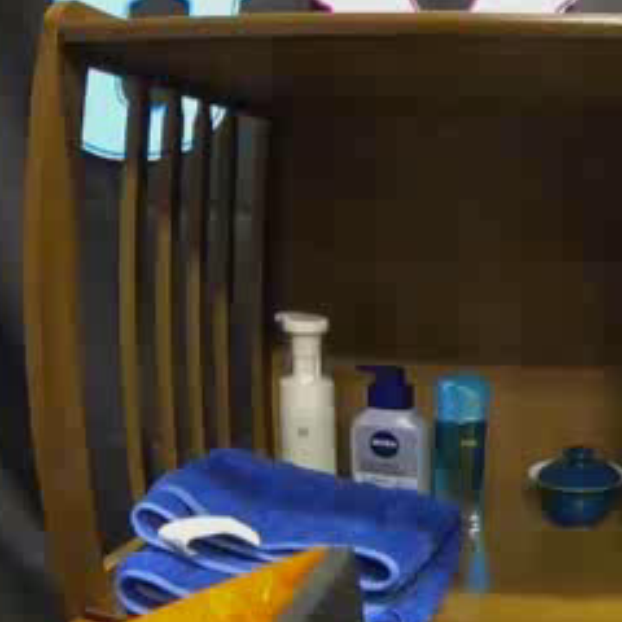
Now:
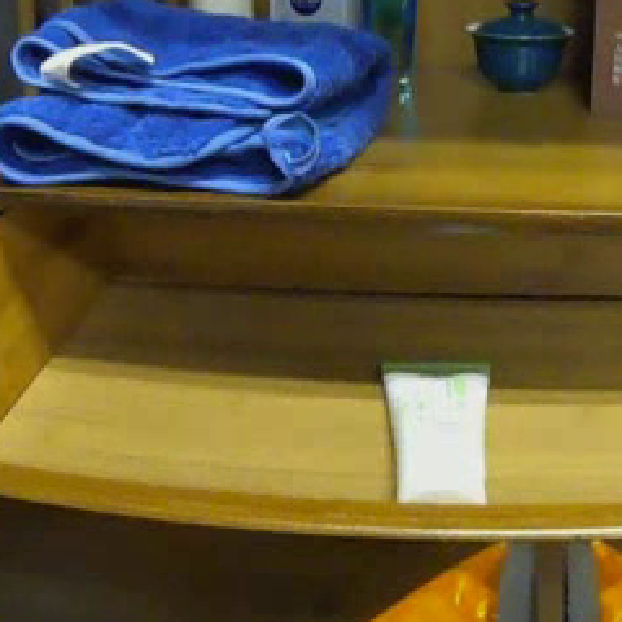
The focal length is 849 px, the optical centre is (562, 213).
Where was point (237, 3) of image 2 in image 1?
[322, 452]
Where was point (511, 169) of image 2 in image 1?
out of view
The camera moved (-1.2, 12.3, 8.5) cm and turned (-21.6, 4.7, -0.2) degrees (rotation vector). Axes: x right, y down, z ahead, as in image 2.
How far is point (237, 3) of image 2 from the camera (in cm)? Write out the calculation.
Match in image 1: (322, 452)
Lens distortion: too large to triangulate
Depth ≈ 52.3 cm
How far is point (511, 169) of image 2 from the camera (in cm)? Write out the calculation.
Match in image 1: out of view, so can't triangulate
Depth ≈ 41.5 cm
